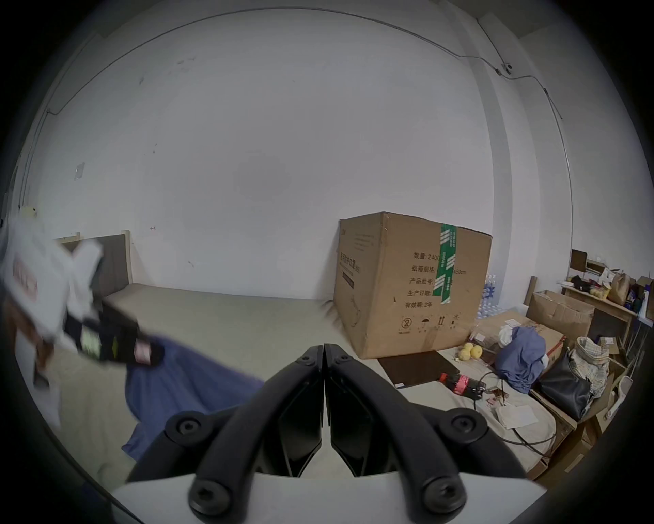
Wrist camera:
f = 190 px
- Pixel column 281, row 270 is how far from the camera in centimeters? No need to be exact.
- roughly 114 cm
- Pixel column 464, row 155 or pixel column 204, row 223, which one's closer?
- pixel column 204, row 223
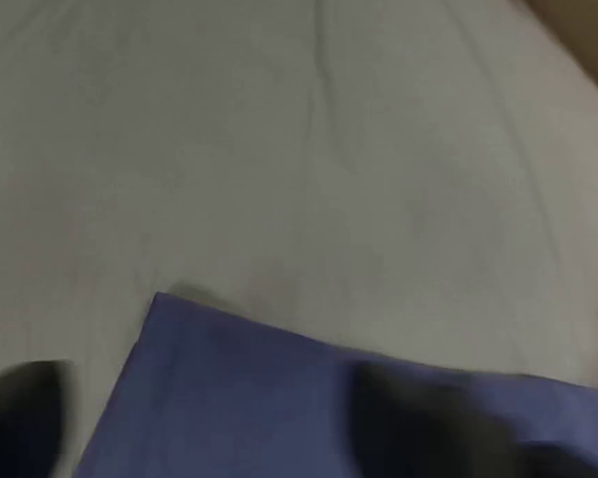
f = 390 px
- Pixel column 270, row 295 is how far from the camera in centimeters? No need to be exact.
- roughly 21 cm
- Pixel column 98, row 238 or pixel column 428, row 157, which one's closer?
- pixel column 98, row 238
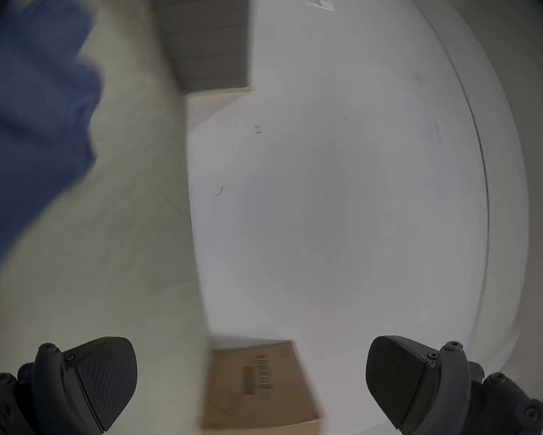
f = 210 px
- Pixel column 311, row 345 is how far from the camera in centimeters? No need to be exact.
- roughly 114 cm
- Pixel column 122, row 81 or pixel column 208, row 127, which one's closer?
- pixel column 122, row 81
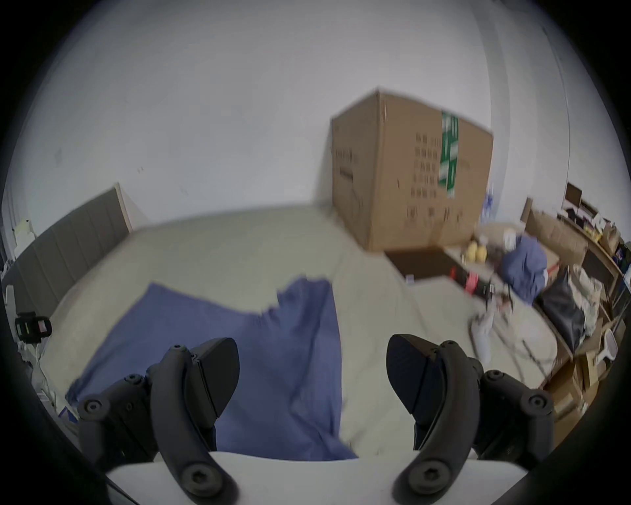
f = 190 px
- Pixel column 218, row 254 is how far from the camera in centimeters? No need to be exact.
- roughly 62 cm
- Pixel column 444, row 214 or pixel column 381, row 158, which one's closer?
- pixel column 381, row 158
